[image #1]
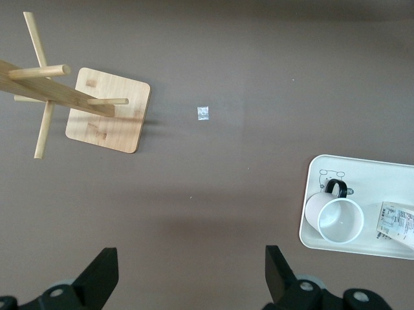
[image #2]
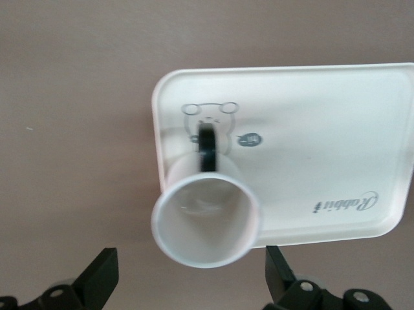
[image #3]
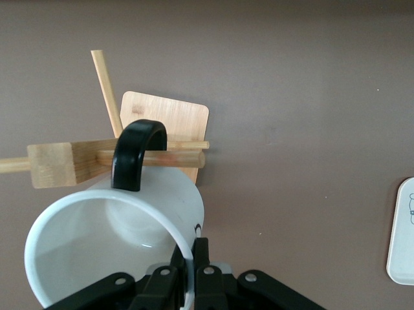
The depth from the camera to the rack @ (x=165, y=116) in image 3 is 467 mm.
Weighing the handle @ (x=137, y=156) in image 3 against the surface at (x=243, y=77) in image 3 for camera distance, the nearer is the handle @ (x=137, y=156) in image 3.
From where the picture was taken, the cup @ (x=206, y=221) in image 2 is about 298 mm away.
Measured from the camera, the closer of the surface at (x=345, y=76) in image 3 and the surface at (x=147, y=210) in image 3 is the surface at (x=147, y=210) in image 3.
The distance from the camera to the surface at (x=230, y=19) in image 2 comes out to 248 mm.
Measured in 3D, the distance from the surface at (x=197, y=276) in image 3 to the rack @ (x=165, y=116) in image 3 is 385 mm.
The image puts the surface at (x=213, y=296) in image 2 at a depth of 355 mm.
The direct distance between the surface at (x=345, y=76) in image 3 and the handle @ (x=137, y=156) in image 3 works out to 465 mm.
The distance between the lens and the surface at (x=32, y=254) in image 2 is 311 mm.
